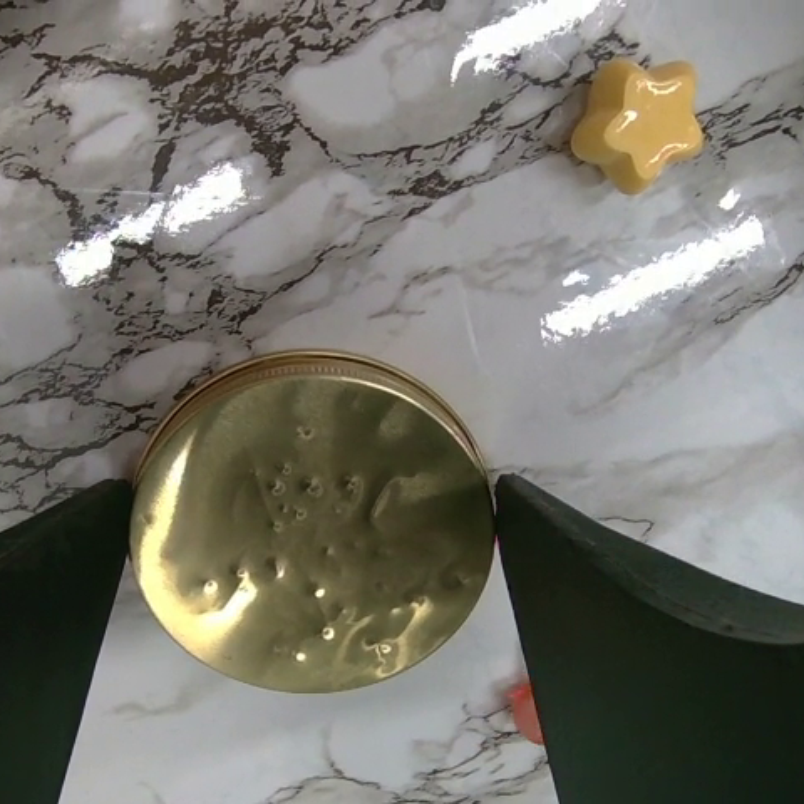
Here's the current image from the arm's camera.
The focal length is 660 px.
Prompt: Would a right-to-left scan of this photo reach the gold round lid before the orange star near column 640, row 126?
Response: No.

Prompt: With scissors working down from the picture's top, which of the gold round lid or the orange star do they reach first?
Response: The orange star.

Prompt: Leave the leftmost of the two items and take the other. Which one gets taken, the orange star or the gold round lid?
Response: The orange star.

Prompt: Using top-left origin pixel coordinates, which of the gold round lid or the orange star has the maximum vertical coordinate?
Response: The gold round lid.

